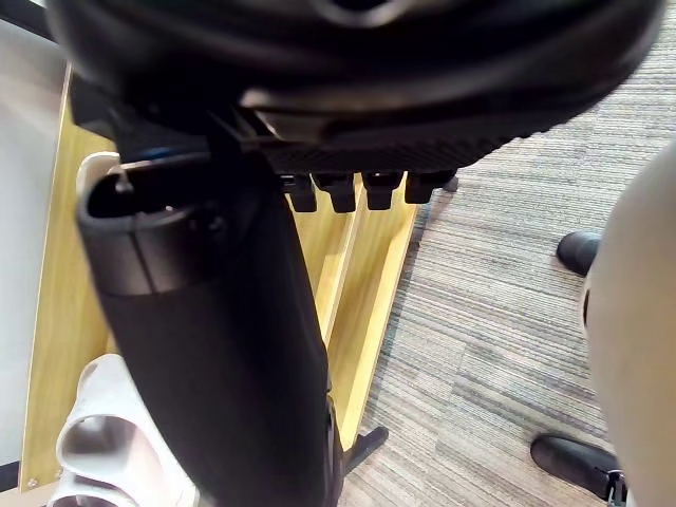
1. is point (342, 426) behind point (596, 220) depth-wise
yes
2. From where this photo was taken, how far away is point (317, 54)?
1.6 inches
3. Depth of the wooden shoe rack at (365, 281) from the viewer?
22.7 inches
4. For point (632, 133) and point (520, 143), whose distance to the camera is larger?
point (520, 143)
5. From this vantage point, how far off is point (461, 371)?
22.8 inches
